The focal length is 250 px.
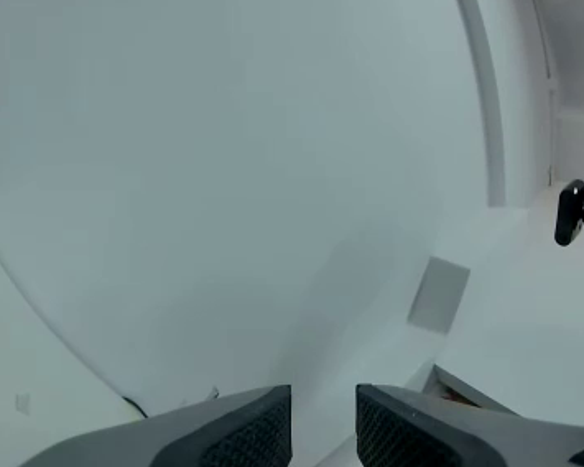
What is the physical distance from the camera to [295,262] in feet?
1.674

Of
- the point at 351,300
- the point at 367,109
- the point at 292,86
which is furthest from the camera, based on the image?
the point at 351,300

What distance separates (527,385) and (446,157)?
710mm

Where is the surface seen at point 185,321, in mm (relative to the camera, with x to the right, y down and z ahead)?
(-200, 158, 426)

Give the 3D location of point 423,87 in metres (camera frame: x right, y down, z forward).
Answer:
(0.354, -0.420, 0.594)

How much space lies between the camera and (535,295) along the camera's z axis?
604 mm

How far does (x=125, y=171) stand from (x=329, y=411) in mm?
700

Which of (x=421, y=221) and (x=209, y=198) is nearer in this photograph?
(x=209, y=198)

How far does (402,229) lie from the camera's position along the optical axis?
64.0 centimetres

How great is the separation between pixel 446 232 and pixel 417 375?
1.584 feet

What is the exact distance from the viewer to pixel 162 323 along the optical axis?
0.407 m

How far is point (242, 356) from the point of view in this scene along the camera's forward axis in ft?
1.600

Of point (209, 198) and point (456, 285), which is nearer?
point (209, 198)

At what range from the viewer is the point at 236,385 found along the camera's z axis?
1.611ft

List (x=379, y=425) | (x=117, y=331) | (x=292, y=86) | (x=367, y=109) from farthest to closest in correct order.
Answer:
(x=367, y=109) > (x=292, y=86) > (x=117, y=331) > (x=379, y=425)

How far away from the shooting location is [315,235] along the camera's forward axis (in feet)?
1.711

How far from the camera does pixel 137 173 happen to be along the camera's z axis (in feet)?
1.172

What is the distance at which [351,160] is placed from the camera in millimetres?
529

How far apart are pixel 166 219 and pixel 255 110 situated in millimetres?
237

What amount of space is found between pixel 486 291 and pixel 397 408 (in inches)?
34.02

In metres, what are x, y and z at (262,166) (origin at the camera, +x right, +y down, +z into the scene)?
(-0.054, -0.120, 0.447)

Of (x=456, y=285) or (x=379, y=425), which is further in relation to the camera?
(x=456, y=285)

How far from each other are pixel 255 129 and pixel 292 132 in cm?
7.1
